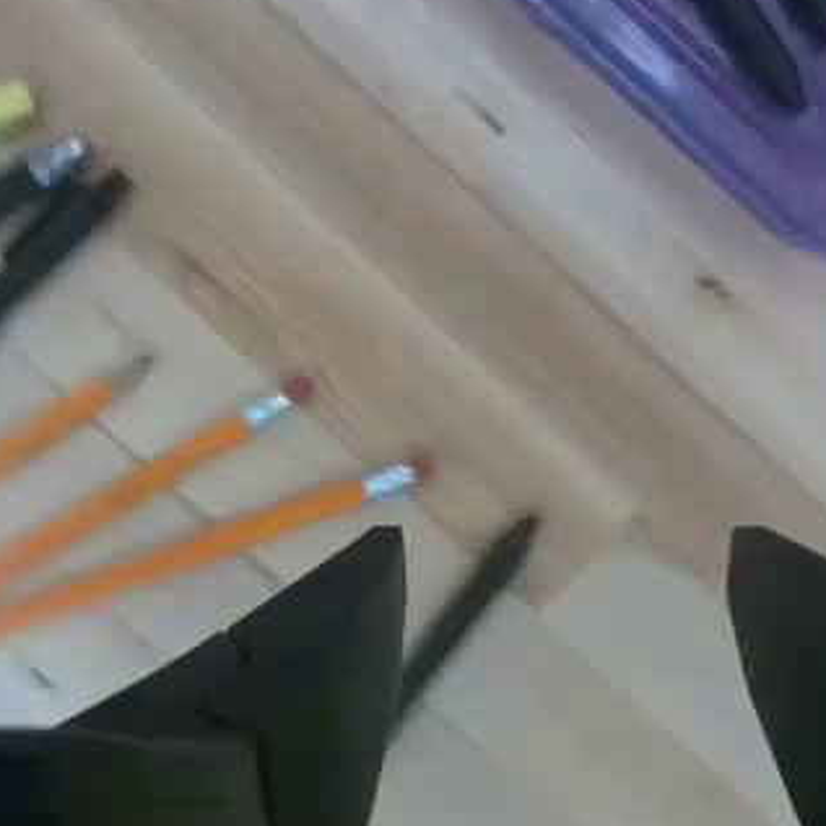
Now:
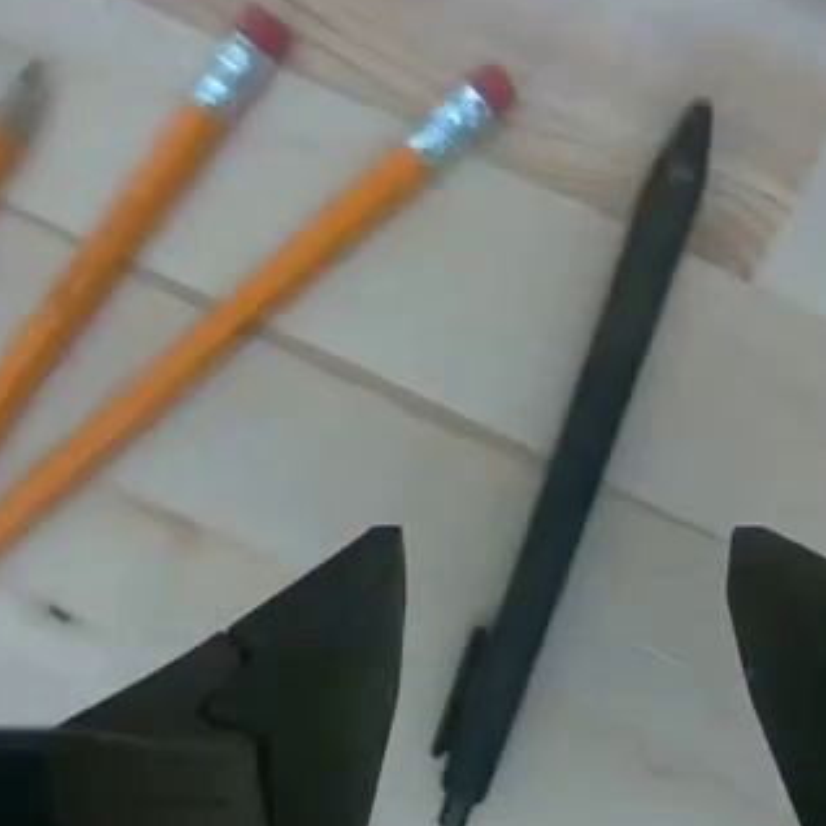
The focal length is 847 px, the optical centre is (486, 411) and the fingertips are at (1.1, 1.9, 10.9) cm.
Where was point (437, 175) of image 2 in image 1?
[376, 499]
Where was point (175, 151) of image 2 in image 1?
[221, 438]
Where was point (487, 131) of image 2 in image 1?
[412, 486]
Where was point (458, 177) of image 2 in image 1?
[388, 504]
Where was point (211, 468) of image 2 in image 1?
[180, 620]
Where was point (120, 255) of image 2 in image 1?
[165, 478]
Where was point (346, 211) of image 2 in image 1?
[315, 505]
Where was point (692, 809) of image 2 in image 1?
out of view
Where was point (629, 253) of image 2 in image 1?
[472, 578]
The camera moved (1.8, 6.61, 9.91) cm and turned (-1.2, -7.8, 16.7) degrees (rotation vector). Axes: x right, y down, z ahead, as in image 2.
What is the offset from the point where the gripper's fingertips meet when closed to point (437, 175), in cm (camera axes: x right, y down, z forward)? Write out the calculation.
In image 1: (376, 499)
Lens distortion: small
Without the rotation = (376, 499) rotated by (1.2, 7.8, -16.7) degrees = (517, 492)
Shift in y = 492 - 175 = 317 px
Pixels from centre = 492 - 411 = 81 px
Depth = (focal length × move down - pixels from centre × move ahead) / shift = (847 × 6.61 - 81 × 9.91) / 317 = (5598.67 - 802.71) / 317 = 4795.96 / 317 = 15.1 cm
Right of the camera = (x - centre x) × depth / focal length = (437 - 486) × 15.1 / 847 = -0.9 cm
Down from the camera = (y - centre y) × depth / focal length = (175 - 411) × 15.1 / 847 = -4.2 cm
Offset = (right, down, depth) - fingertips = (-0.9, -4.2, 15.1) - (1.1, 1.9, 10.9) = (-2.0, -6.1, 4.2) cm
If I closed now, would that point be between the fingertips? no
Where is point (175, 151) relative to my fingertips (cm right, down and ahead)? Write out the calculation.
In image 1: (221, 438)
Lens distortion: small
Without the rotation = (221, 438) rotated by (1.2, 7.8, -16.7) degrees = (357, 476)
Shift in y = 476 - 151 = 325 px
Pixels from centre = 476 - 411 = 65 px
Depth = (focal length × move down - pixels from centre × move ahead) / shift = (847 × 6.61 - 65 × 9.91) / 325 = (5598.67 - 644.15) / 325 = 4954.52 / 325 = 15.2 cm
Right of the camera = (x - centre x) × depth / focal length = (175 - 486) × 15.2 / 847 = -5.6 cm
Down from the camera = (y - centre y) × depth / focal length = (151 - 411) × 15.2 / 847 = -4.7 cm
Offset = (right, down, depth) - fingertips = (-5.6, -4.7, 15.2) - (1.1, 1.9, 10.9) = (-6.7, -6.6, 4.3) cm
If I closed now, would that point be between the fingertips? no
